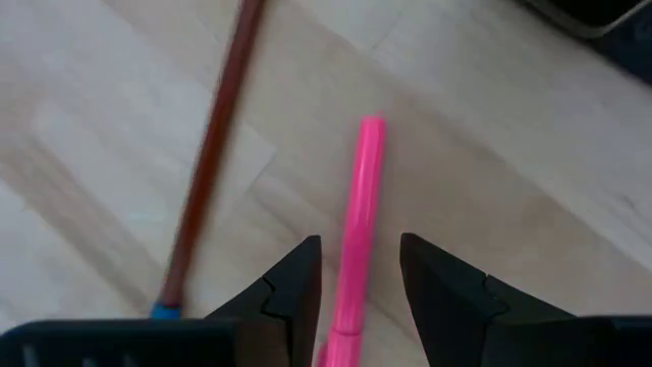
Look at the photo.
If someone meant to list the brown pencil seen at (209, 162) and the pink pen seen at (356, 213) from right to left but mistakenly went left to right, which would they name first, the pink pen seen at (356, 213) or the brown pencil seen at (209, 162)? the brown pencil
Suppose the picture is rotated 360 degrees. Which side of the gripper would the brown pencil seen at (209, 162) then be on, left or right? left
